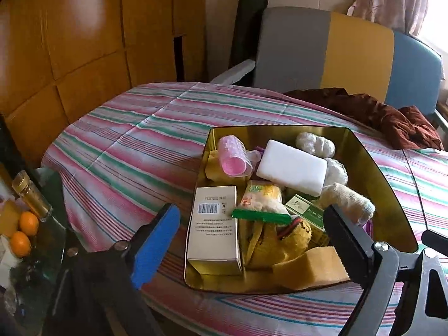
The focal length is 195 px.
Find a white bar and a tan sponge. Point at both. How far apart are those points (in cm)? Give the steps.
White bar: at (292, 167), depth ≈ 26.6 cm
Tan sponge: at (311, 269), depth ≈ 13.4 cm
Difference in the image plane ≈ 7.4 cm
Depth difference = 26.6 - 13.4 = 13.2 cm
Distance = √(difference in the image plane² + depth difference²) = √(7.4² + 13.2²) = 15.1 cm
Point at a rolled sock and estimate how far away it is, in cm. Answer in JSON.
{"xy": [349, 202], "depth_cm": 21.4}
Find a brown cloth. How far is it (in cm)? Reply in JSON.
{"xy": [373, 112], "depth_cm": 45.2}
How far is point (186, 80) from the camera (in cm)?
121.8
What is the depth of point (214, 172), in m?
0.282
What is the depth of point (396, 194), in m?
0.285
